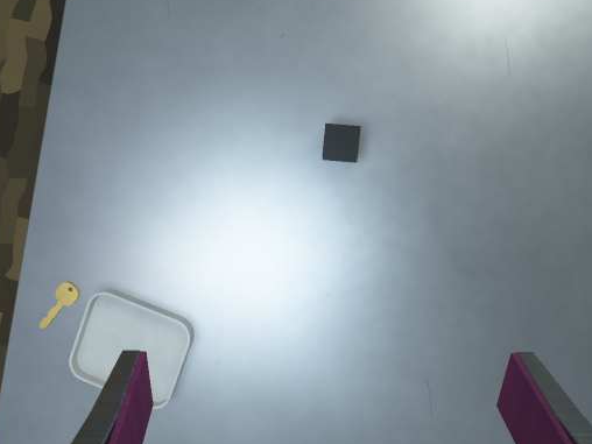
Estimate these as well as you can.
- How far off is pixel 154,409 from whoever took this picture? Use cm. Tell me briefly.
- Along the camera's viewing axis, pixel 154,409 is 44.6 cm out.
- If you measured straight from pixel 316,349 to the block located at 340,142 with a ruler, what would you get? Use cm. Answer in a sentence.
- The straight-line distance between pixel 316,349 and the block located at 340,142 is 17.3 cm.
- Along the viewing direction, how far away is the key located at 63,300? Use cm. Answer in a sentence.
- In camera coordinates, the key located at 63,300 has a depth of 44.1 cm.
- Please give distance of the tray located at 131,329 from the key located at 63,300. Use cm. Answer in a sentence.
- The straight-line distance between the tray located at 131,329 and the key located at 63,300 is 6.6 cm.
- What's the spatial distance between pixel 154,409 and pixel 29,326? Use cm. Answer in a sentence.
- The vector from pixel 154,409 to pixel 29,326 has a length of 13.4 cm.
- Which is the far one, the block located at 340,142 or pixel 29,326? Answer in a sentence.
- Comparing how far the block located at 340,142 and pixel 29,326 are from the camera, the farther is pixel 29,326.
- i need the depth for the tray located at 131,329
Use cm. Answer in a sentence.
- The tray located at 131,329 lies at roughly 43.9 cm from the camera.
